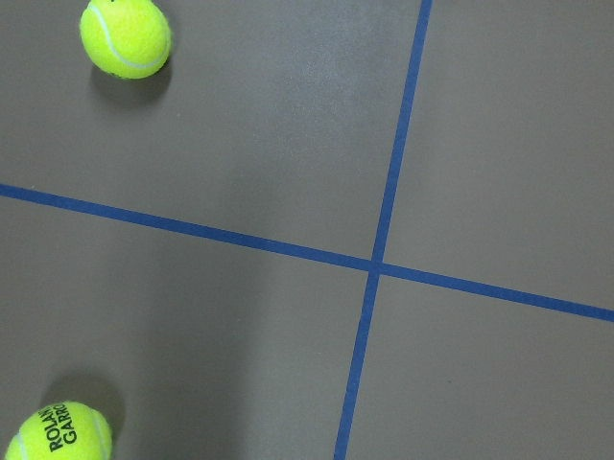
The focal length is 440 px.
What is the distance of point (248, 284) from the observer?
0.38 metres

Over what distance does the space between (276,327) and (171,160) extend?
170mm

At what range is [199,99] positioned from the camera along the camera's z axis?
1.283ft

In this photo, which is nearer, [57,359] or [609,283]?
[57,359]

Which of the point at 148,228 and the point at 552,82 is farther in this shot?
the point at 552,82

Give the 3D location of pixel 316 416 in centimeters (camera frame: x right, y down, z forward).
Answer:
(0.9, 15.7, 37.3)

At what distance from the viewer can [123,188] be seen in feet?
1.25

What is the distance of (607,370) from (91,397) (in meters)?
0.44

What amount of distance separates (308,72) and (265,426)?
1.013 feet

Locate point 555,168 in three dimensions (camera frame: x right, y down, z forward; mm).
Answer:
(226, -56, 401)

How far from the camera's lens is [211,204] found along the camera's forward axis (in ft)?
1.26

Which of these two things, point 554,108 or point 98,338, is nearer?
point 98,338

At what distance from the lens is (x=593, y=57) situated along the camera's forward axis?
0.41 meters

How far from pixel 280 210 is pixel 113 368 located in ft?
0.63

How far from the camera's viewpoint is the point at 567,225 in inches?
15.65

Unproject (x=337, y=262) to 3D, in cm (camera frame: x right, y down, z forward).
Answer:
(2.7, 2.8, 38.5)

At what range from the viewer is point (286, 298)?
380 mm

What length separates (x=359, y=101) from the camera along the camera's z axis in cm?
39.7

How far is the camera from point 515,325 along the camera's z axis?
38.8 centimetres

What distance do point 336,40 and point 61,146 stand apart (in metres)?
0.26

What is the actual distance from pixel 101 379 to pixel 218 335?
102mm
